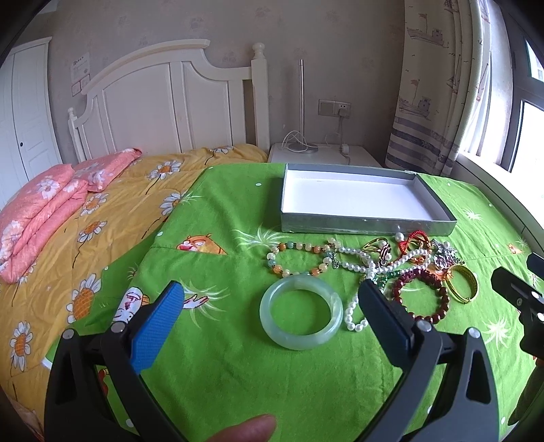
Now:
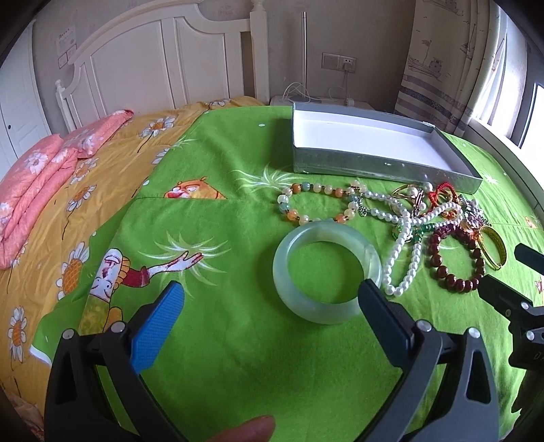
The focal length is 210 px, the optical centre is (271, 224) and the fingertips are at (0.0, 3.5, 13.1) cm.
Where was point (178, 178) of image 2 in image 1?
[188, 232]
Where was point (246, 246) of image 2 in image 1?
[241, 293]
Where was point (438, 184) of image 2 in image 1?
[410, 233]
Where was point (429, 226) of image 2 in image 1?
[394, 273]
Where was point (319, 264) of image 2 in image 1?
[296, 306]
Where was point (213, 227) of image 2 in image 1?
[216, 277]
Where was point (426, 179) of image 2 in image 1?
[399, 230]
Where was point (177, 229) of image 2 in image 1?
[188, 276]
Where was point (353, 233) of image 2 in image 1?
[322, 284]
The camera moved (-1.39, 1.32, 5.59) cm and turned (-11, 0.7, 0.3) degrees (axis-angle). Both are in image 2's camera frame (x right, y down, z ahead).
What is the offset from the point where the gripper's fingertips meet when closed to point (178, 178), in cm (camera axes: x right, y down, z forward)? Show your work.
Same point in image 1: (188, 232)
Lens distortion: too large to triangulate
Depth by eye: about 23.6 cm
Right of the camera: about -11.4 cm
Down from the camera: about -5.6 cm
Offset = (right, down, depth) - fingertips = (-11.4, -5.6, 23.6) - (0.0, 3.5, 13.1) = (-11.4, -9.1, 10.5) cm
Would closing now pinch that exact spot? no
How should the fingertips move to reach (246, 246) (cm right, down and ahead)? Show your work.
Same point in image 1: (241, 293)
Lens distortion: small
Without the rotation = (241, 293) rotated by (11, -0.7, -0.3) degrees = (240, 251)
Disparity in x = 240 - 246 = -6 px, too small to triangulate
Depth by eye: about 16.9 cm
Right of the camera = (x - centre x) * depth / focal length = (246 - 271) * 16.9 / 210 = -2.0 cm
Down from the camera = (y - centre y) * depth / focal length = (246 - 224) * 16.9 / 210 = 1.8 cm
Offset = (right, down, depth) - fingertips = (-2.0, 1.8, 16.9) - (0.0, 3.5, 13.1) = (-2.0, -1.7, 3.8) cm
Would closing now pinch that exact spot? no
